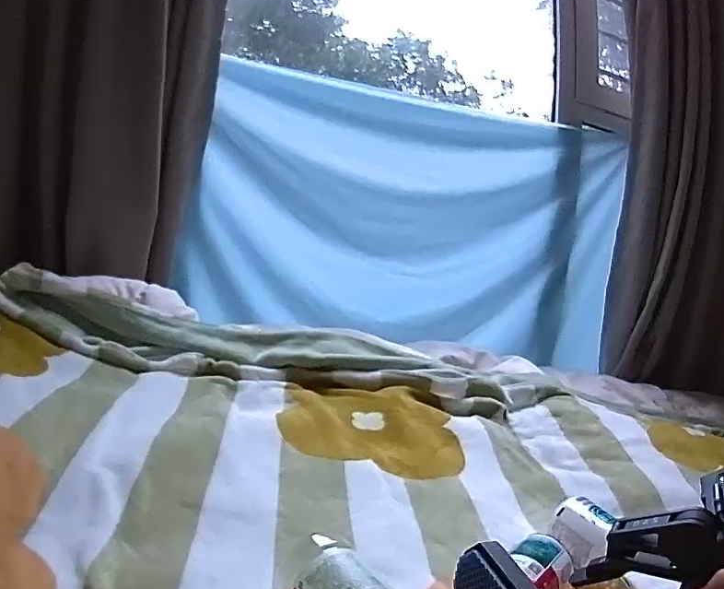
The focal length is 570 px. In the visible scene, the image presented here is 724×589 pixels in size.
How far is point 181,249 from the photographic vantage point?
1.202 meters

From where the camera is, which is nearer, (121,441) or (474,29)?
(121,441)

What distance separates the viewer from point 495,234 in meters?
1.325

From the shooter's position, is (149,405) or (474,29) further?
(474,29)

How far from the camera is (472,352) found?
110.1cm

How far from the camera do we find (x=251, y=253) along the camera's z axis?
1.227m

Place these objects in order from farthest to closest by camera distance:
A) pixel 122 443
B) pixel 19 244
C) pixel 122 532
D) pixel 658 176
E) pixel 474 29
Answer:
pixel 474 29
pixel 658 176
pixel 19 244
pixel 122 443
pixel 122 532

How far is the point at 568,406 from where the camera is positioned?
818 mm

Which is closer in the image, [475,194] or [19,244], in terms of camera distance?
[19,244]

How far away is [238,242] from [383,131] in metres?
0.414

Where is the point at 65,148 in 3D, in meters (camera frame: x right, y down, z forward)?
(-0.542, -0.299, 0.957)

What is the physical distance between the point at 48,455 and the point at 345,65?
3.594 feet

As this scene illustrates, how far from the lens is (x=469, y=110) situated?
128.8 cm

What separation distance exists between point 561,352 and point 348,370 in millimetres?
786

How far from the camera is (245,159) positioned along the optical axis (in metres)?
1.198

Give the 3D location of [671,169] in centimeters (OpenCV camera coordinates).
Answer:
(74.1, -31.4, 117.2)

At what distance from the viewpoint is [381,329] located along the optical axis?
4.255ft

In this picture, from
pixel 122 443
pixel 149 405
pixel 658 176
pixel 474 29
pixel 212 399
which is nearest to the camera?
pixel 122 443

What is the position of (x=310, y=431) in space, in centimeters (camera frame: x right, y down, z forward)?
(-5.8, 15.8, 64.6)

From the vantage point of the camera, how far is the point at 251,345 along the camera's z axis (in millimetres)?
832

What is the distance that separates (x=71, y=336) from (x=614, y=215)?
126.0 centimetres

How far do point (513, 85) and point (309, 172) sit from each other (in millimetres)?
581

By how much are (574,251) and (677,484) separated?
81.1cm
